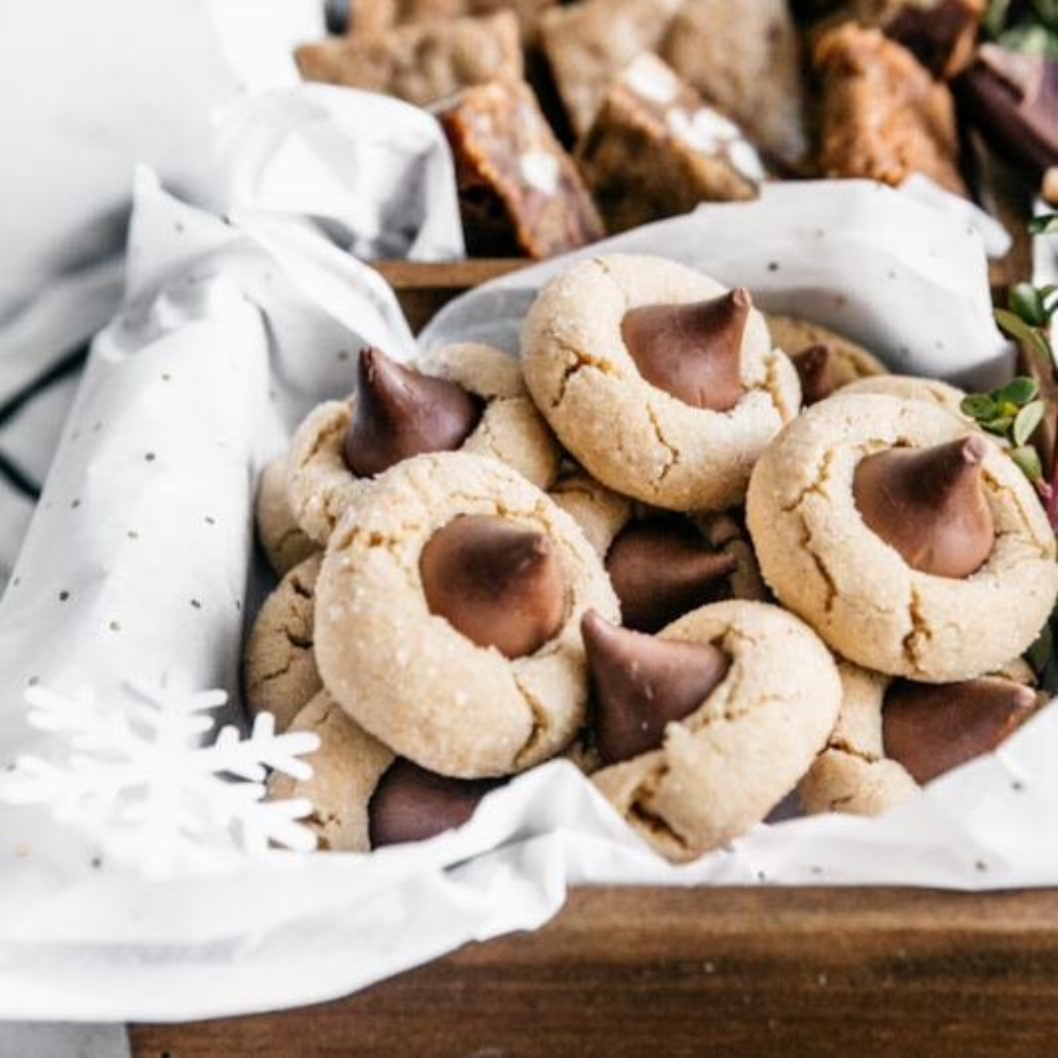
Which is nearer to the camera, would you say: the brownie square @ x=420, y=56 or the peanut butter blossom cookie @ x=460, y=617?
the peanut butter blossom cookie
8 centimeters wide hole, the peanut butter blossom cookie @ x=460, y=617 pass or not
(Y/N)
Y
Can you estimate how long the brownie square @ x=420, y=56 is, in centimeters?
5.4 centimeters
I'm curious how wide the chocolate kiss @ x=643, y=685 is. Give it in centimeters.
2.1 centimeters
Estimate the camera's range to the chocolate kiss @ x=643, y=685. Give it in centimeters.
26.4 centimeters
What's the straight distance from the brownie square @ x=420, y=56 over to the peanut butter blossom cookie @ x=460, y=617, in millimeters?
209 millimeters
